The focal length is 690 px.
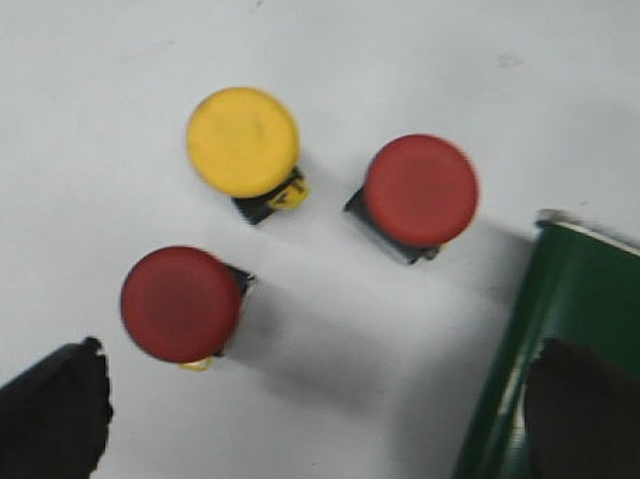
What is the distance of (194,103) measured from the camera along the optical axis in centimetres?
30.8

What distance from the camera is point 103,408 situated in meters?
0.108

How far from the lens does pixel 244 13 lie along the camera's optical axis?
0.313 m

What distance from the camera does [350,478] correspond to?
29.2 centimetres

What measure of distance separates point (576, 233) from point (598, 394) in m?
0.154

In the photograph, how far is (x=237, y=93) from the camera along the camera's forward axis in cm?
23.3

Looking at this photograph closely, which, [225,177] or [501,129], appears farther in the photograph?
[501,129]

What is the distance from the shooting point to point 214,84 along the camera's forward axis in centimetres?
30.9

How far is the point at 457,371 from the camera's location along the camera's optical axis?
298 millimetres

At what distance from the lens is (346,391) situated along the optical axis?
296mm

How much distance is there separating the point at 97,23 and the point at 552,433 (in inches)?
10.81

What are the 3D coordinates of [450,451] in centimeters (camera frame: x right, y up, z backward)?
(5.5, -8.9, -29.4)

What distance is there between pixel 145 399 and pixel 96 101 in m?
0.131

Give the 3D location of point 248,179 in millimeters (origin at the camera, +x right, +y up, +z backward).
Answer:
(-24, 20, -229)

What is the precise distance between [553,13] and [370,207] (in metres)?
0.155

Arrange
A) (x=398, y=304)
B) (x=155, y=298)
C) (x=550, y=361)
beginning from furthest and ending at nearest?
1. (x=398, y=304)
2. (x=155, y=298)
3. (x=550, y=361)

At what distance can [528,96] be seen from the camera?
312 millimetres

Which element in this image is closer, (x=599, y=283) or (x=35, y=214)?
(x=599, y=283)

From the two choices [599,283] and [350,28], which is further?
[350,28]

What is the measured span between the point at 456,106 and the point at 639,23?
0.093 metres

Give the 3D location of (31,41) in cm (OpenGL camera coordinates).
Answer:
(-12.8, 8.8, -31.0)

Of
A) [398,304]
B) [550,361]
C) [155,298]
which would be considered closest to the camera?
[550,361]

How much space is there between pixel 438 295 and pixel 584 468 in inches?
8.05
